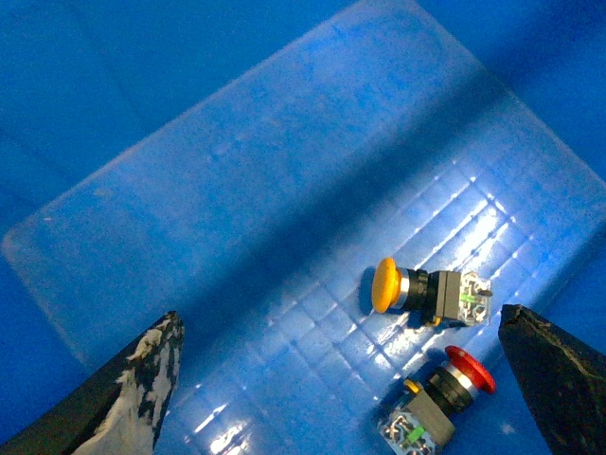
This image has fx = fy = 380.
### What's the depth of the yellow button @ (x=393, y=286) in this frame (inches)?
approximately 9.8 in

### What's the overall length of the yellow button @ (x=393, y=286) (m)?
approximately 0.036 m

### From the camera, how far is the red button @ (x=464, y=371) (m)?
approximately 0.239 m

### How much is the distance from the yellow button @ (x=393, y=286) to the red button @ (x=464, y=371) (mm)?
approximately 68 mm

